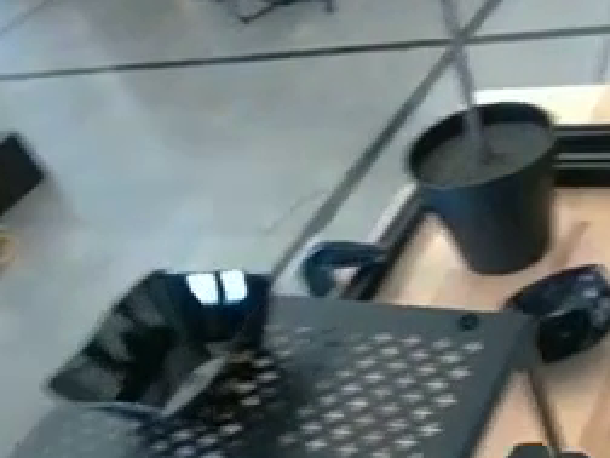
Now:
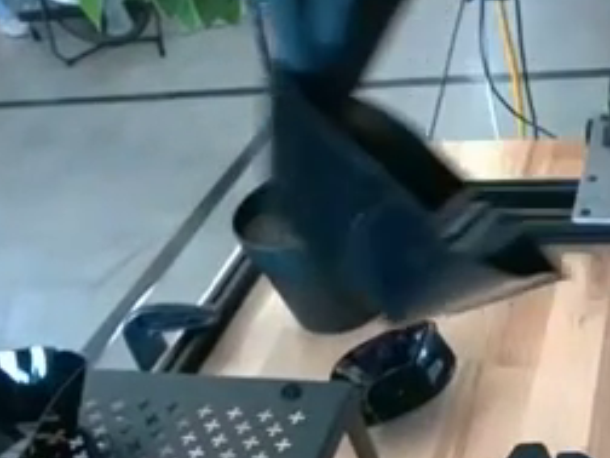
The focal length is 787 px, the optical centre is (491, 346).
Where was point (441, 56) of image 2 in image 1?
[608, 0]
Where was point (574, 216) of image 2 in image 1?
out of view
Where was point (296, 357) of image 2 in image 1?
[463, 296]
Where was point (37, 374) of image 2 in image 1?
[228, 296]
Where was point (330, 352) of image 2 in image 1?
[497, 292]
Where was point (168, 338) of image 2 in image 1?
[339, 274]
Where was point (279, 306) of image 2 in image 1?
[444, 247]
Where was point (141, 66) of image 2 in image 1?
[311, 23]
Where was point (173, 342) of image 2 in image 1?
[345, 278]
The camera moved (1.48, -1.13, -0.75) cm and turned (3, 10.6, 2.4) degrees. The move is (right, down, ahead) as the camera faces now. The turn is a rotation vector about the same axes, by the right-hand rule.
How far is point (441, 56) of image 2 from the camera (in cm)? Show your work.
Match in image 1: (608, 0)
Lens distortion: small
With the camera's turn undone = (608, 0) rotated by (-3, -10.6, -2.4) degrees = (447, 49)
Parallax in y = 49 − 56 = -7 px, too small to triangulate
Depth ≈ 311.9 cm
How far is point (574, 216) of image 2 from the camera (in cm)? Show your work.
Match in image 1: out of view, so can't triangulate
Depth ≈ 66.3 cm
